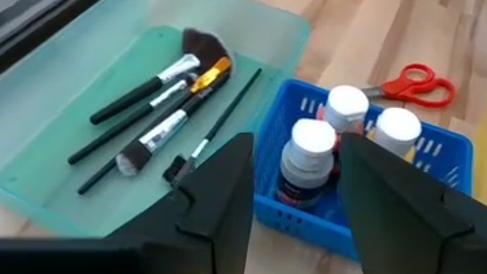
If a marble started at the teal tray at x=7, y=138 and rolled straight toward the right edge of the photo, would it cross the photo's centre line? yes
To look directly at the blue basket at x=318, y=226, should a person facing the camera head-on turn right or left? left
